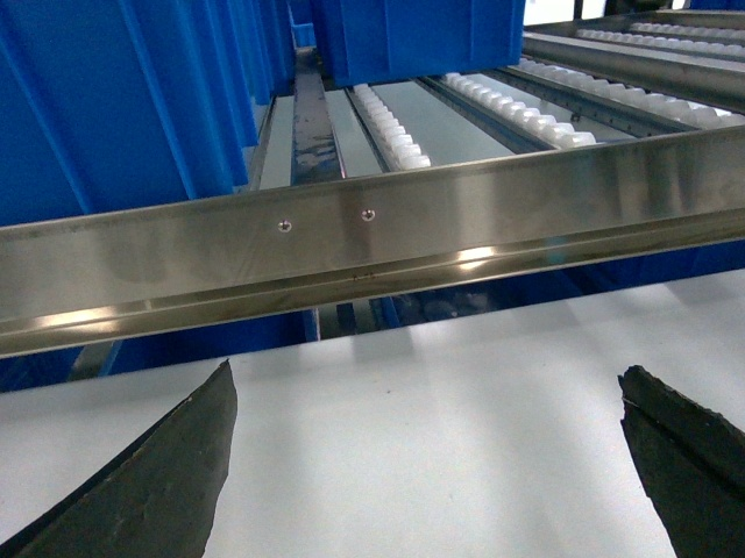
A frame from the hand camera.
Question: Along the direction of approach, how far does the shelf rail at x=373, y=238 lie ahead of the tips in mm?
Answer: 221

Question: How far sideways must you move the gripper to be aligned with the shelf rail at x=373, y=238 in mm?
Answer: left by 13

